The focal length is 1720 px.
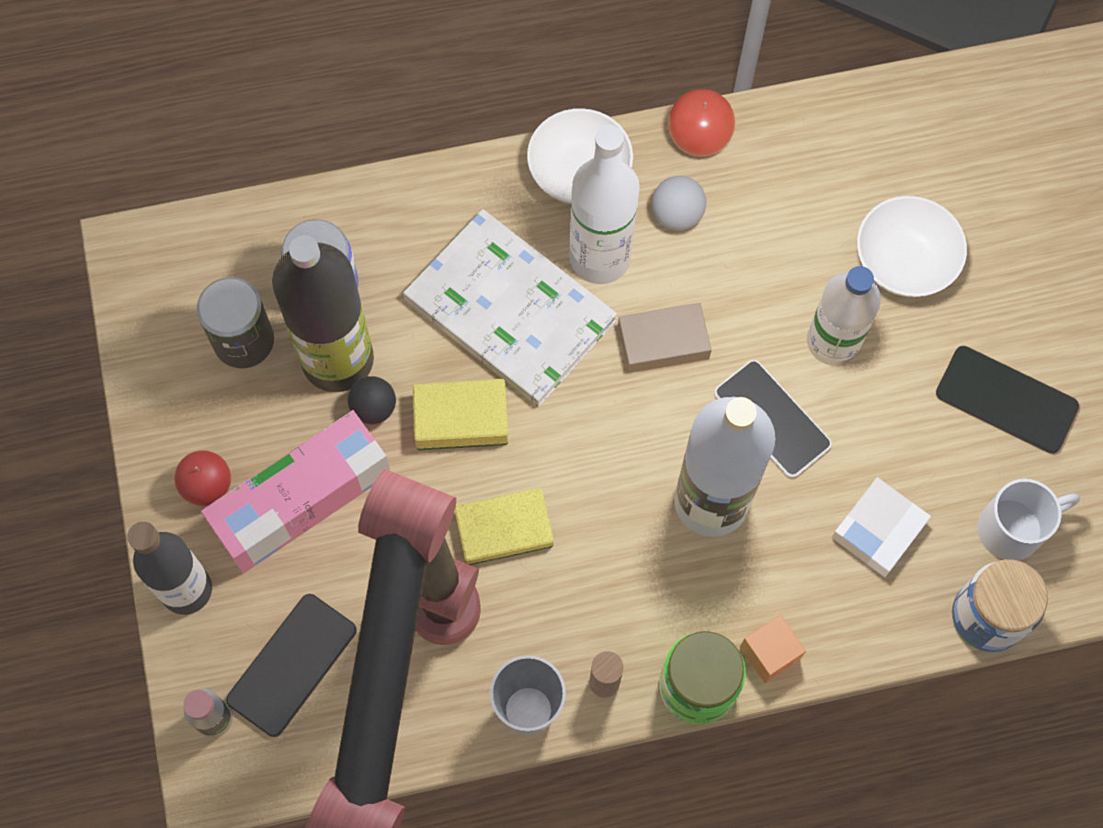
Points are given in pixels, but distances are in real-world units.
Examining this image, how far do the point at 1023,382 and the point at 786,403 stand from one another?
286 millimetres

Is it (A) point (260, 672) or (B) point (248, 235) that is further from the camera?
(B) point (248, 235)

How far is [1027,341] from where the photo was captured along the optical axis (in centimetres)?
207.5

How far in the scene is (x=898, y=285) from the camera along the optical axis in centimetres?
209.1

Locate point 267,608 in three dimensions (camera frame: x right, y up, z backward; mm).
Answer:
(-325, -222, -1960)

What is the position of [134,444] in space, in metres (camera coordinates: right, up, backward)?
(-0.492, -0.036, -2.025)

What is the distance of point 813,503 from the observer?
2.005m

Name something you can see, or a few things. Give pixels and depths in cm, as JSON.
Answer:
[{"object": "phone", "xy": [291, 665], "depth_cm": 193.0}, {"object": "box", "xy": [881, 526], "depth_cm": 196.7}]

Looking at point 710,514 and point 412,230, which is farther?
point 412,230

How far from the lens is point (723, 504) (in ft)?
6.124

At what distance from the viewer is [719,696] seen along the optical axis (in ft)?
5.990

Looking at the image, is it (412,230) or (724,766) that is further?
(724,766)

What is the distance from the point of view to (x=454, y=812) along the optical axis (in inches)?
102.03

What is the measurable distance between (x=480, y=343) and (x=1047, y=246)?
2.333 feet

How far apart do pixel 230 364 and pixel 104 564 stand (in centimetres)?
80.1

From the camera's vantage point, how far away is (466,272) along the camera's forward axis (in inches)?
81.71

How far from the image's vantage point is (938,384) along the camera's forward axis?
2.050m

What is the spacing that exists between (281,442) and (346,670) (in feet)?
0.935
